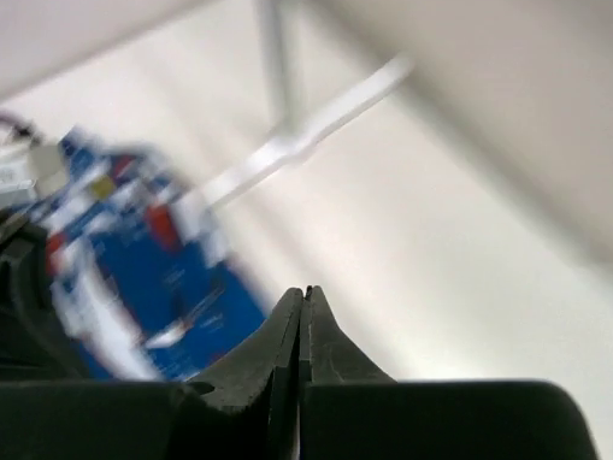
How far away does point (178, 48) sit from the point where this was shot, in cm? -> Close to 75.9 cm.
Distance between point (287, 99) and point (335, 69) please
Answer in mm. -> It's about 205 mm.
